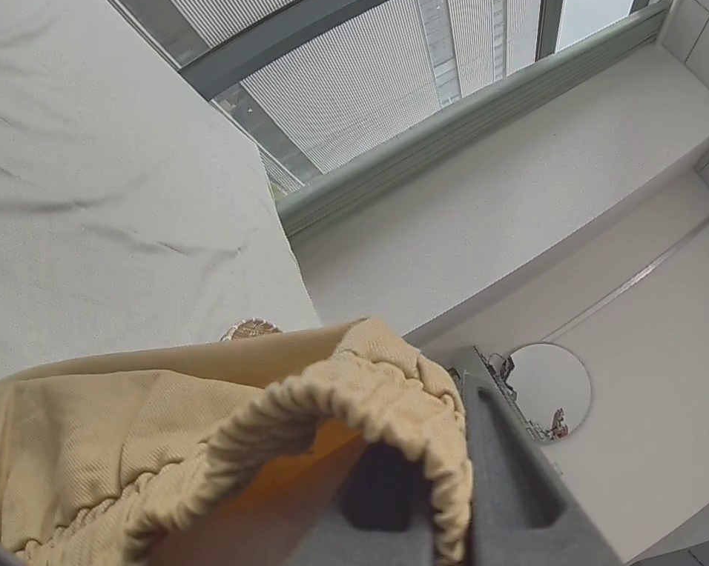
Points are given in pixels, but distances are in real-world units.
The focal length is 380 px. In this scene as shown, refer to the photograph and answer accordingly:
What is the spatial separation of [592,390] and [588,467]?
1.727ft

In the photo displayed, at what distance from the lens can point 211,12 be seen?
1.08 m

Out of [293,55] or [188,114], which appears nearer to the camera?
[188,114]

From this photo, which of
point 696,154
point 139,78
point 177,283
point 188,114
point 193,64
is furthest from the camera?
point 696,154

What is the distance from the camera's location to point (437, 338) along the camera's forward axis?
263.1 cm

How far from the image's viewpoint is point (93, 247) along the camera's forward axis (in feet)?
1.81

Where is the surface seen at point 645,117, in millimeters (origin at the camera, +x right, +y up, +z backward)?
(1730, 924, -1715)

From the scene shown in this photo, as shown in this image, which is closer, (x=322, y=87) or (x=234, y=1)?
(x=234, y=1)

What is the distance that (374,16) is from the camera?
1.22m

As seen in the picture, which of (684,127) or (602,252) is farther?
(602,252)

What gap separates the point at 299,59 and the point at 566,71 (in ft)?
5.00

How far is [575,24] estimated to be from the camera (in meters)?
1.61

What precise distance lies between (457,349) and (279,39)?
84.56 inches

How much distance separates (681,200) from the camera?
2.14m

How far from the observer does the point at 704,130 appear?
1.58 meters

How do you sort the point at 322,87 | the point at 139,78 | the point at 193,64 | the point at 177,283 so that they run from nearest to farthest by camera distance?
1. the point at 177,283
2. the point at 139,78
3. the point at 193,64
4. the point at 322,87

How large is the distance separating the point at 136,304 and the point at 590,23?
2.53 metres

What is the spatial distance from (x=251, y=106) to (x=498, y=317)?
2.00m

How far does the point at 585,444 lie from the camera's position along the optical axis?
87.94 inches

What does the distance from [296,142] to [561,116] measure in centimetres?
152.9

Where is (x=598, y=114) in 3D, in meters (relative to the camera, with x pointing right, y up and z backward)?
(1.435, 0.953, -1.809)

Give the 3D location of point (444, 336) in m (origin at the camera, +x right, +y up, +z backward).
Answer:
(0.600, -0.378, -2.618)

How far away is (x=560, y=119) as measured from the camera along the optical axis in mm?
1877
